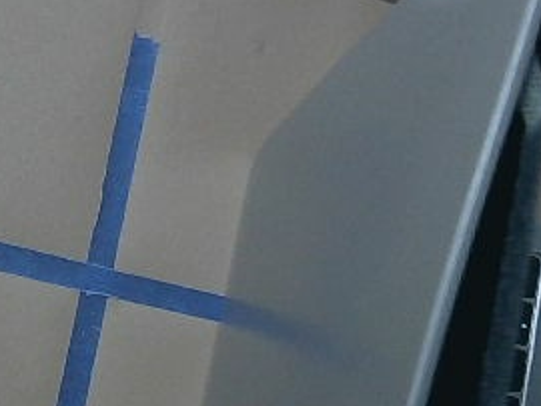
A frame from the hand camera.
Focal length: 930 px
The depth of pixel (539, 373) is 14.9 inches.
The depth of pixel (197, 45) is 14.0 inches.
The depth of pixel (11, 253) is 12.4 inches.
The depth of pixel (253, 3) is 14.4 inches.
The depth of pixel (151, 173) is 13.3 inches.
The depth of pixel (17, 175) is 12.7 inches.
